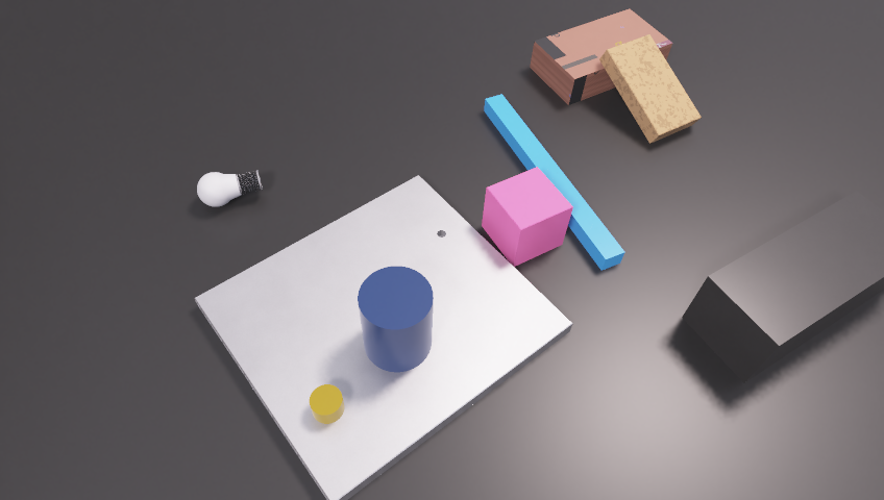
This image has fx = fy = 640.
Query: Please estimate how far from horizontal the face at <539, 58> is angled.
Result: roughly 90°
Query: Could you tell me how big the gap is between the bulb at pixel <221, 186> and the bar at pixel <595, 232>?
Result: roughly 172 mm
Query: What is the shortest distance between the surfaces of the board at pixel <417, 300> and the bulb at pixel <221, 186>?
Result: roughly 51 mm
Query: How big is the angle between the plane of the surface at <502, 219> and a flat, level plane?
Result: roughly 90°
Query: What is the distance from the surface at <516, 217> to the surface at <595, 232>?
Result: roughly 60 mm
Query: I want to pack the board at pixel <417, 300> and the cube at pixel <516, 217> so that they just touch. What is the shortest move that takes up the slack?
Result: roughly 4 mm
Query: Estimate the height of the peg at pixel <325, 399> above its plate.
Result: roughly 11 mm
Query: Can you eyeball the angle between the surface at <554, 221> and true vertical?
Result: roughly 1°
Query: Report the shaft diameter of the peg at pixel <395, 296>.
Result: roughly 37 mm
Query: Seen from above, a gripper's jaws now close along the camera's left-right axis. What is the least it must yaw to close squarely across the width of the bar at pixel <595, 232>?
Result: roughly 27°
